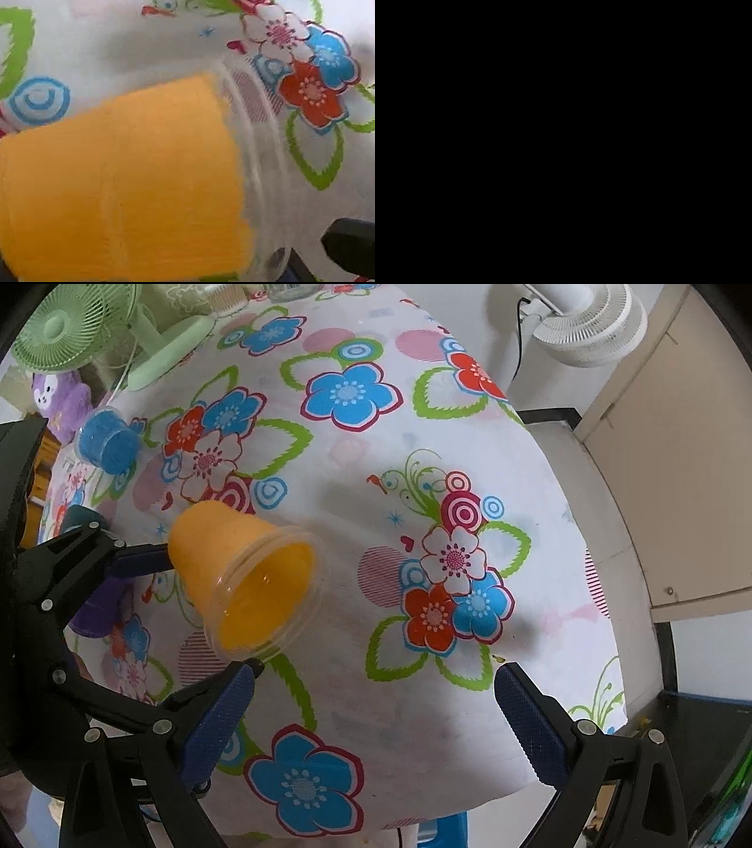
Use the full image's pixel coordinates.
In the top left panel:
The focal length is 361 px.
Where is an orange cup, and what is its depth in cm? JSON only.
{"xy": [119, 186], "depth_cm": 8.9}
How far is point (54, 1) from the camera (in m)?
0.177
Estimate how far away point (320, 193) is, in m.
0.161
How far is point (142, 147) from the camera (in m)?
0.090
